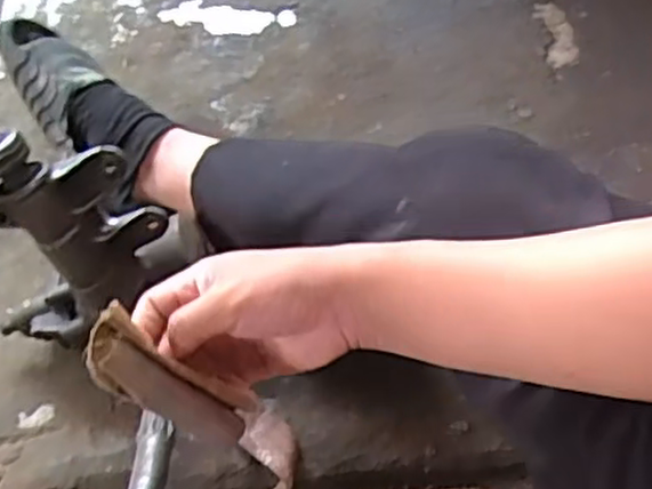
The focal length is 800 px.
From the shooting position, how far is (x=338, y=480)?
79.8cm

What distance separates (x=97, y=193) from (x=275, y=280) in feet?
1.032

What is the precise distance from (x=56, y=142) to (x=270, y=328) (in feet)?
1.813

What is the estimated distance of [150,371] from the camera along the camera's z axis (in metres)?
0.476

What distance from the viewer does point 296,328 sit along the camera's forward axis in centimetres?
49.0

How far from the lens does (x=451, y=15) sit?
1.095 meters

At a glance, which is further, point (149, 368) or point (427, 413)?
point (427, 413)

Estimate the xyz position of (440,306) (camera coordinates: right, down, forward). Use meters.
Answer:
(0.068, 0.037, 0.480)

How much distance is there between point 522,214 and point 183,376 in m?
0.268

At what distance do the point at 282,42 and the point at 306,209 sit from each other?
18.01 inches

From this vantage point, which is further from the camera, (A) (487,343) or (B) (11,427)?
(B) (11,427)

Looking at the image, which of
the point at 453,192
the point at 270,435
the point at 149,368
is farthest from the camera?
the point at 270,435

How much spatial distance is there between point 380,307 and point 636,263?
0.148 metres

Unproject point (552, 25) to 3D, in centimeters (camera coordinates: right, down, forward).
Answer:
(29.8, -28.7, 107.6)

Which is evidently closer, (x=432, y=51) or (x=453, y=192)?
(x=453, y=192)

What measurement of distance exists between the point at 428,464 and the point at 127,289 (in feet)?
1.130

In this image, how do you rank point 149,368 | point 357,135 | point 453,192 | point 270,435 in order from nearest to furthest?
point 149,368, point 453,192, point 270,435, point 357,135

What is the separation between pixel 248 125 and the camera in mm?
1024

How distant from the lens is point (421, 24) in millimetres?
1089

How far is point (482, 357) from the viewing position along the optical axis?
19.03 inches

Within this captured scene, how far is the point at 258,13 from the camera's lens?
3.642 feet

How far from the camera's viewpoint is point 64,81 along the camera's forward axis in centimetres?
91.2

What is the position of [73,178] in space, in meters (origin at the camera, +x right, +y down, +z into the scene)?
(-0.223, -0.058, 0.718)
